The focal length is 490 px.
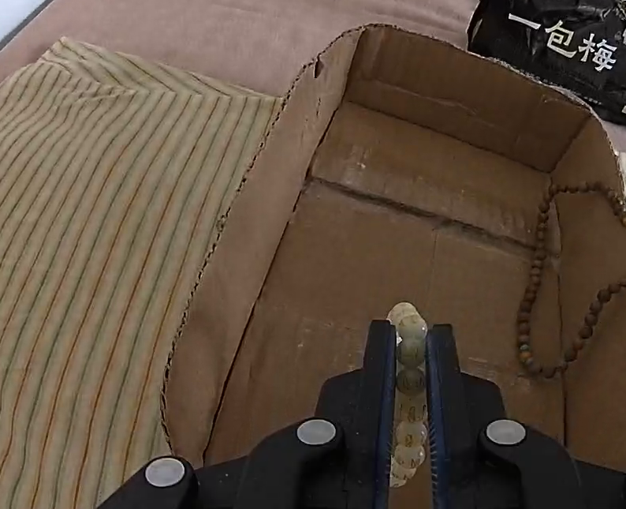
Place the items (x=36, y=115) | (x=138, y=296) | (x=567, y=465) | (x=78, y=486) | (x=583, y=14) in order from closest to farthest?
(x=567, y=465)
(x=78, y=486)
(x=138, y=296)
(x=36, y=115)
(x=583, y=14)

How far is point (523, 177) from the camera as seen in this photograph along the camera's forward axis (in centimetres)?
30.3

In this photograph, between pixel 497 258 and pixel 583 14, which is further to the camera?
pixel 583 14

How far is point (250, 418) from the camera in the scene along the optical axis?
7.72 inches

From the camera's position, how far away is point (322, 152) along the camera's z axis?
11.23 inches

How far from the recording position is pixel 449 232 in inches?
10.53

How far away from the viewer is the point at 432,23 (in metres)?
0.44

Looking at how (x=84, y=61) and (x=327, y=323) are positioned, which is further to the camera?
(x=84, y=61)

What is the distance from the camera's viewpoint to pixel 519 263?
26.2 cm

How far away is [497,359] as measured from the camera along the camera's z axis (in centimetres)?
22.8

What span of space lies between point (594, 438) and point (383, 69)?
25.4 centimetres

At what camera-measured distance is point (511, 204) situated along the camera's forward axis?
0.943ft

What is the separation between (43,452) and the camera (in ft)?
0.57

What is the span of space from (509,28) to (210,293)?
0.35m

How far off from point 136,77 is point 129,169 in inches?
3.52

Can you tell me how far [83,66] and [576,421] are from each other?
376 mm

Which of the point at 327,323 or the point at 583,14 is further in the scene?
the point at 583,14

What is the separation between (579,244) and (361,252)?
12.8 centimetres

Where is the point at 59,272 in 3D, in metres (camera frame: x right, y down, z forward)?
(-0.128, 0.011, 0.220)

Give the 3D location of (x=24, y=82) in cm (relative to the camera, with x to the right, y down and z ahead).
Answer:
(-21.0, -11.2, 28.4)

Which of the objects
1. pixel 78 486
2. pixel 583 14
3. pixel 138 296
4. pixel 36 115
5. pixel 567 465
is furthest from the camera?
pixel 583 14

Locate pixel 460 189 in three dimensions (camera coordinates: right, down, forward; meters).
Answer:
(0.091, -0.040, 0.288)

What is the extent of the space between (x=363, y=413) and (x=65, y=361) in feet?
0.55
